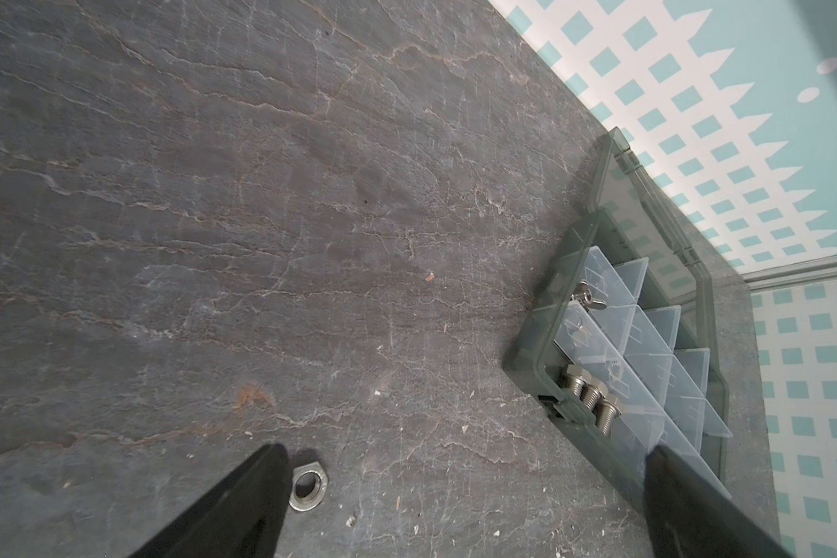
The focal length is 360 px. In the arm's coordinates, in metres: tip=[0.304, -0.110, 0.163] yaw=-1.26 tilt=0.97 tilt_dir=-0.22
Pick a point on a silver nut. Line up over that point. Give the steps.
Silver nut: at (308, 475)
Spot straight below the gripper: (303, 428)
Offset right in the picture ≈ 0.005 m
Offset up in the picture ≈ -0.024 m
Picture right, in the arm's axes = (cos(yaw), sin(yaw)) = (cos(-1.26), sin(-1.26)) = (0.306, -0.952)
Picture up, in the arm's axes = (-sin(yaw), cos(yaw)) = (0.952, 0.306)
Move = offset right · picture right + offset up · picture up = 0.005 · (0.306, -0.952) + (-0.024) · (0.952, 0.306) = (-0.021, -0.012) m
Target = tip + move = (0.304, -0.110) + (-0.021, -0.012) = (0.283, -0.122) m
Length of the move = √((-0.021)² + (-0.012)²) = 0.024 m
Lined up already (within 0.02 m)? 0.024 ≥ 0.02, so no
